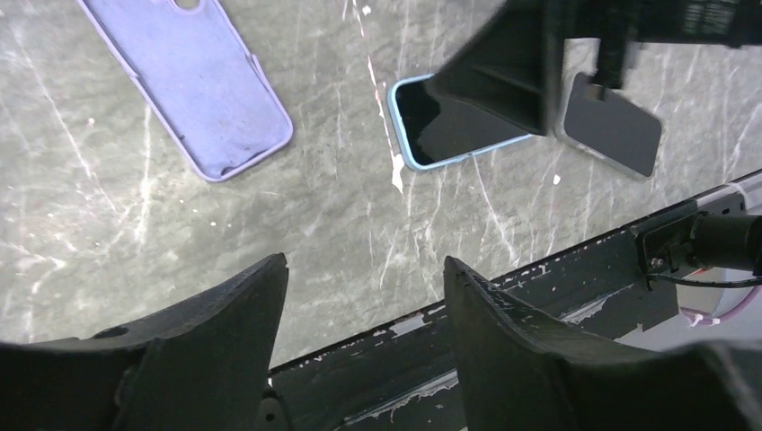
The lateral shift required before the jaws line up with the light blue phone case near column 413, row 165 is 3 centimetres to the right.
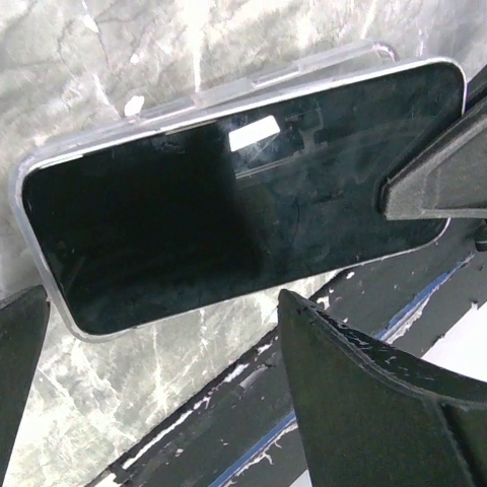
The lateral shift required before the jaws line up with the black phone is 2 centimetres to the right.
